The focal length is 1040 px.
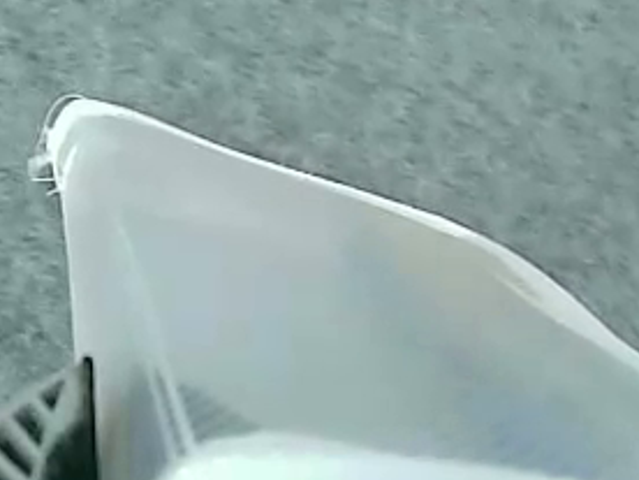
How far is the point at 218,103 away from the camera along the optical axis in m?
0.306

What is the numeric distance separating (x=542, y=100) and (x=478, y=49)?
0.026m

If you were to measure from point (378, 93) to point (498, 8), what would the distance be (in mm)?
55

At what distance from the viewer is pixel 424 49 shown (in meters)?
0.332

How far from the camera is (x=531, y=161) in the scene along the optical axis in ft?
1.072

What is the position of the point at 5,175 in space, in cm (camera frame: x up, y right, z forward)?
(1.8, -8.6, 28.1)

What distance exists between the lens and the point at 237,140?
30.2 centimetres

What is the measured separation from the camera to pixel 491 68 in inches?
13.22

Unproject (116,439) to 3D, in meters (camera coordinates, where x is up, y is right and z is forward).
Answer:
(-0.026, -0.026, 0.134)

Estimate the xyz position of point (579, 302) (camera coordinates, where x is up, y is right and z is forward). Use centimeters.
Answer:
(-1.8, 7.5, 31.1)

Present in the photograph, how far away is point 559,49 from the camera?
1.133 feet

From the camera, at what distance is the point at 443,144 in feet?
1.052

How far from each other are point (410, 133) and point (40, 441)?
0.217 m

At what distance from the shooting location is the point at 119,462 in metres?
0.131

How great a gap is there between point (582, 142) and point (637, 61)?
0.039m

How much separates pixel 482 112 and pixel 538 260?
50 mm

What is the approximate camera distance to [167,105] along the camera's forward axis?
0.301 metres
